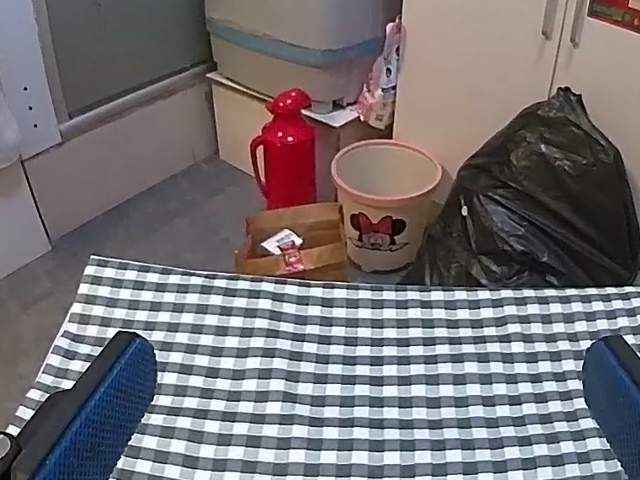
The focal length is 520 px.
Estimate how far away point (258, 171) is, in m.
1.172
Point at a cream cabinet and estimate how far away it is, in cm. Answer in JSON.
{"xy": [591, 68], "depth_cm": 86.2}
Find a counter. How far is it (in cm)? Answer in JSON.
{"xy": [389, 422], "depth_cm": 33.2}
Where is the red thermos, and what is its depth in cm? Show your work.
Position in the image: (285, 152)
Endpoints: (249, 149), (316, 148)
Apparent span = √((316 − 249)² + (149 − 148)²) = 67 px
True span ≈ 15.6 cm
Distance = focal length × true span / apparent span = 520 × 15.6 / 67 = 121.1 cm
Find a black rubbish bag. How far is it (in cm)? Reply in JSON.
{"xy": [536, 203], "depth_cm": 88.7}
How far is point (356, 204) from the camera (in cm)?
107.7
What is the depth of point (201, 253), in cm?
121.9
